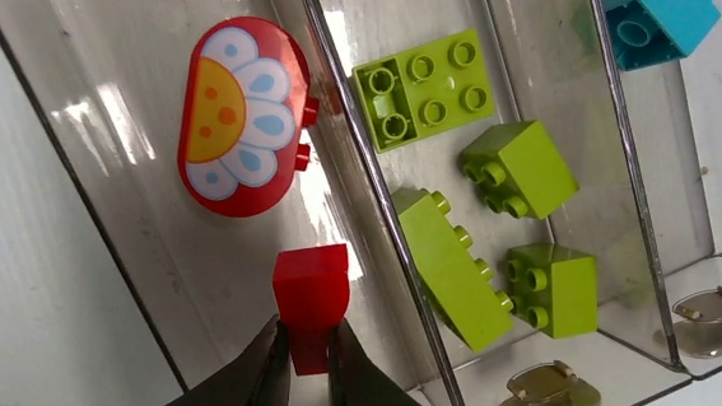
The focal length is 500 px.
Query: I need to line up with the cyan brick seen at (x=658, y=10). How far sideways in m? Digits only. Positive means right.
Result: +0.121
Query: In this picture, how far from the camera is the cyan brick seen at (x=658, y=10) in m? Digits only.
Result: 0.173
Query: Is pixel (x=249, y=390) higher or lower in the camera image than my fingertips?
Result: lower
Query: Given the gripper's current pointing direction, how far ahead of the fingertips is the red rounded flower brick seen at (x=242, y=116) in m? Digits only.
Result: 0.058
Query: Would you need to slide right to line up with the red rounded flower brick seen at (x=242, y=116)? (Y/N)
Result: N
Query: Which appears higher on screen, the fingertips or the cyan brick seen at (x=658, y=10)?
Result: the cyan brick seen at (x=658, y=10)
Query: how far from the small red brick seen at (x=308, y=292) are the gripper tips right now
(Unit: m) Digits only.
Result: 0.024
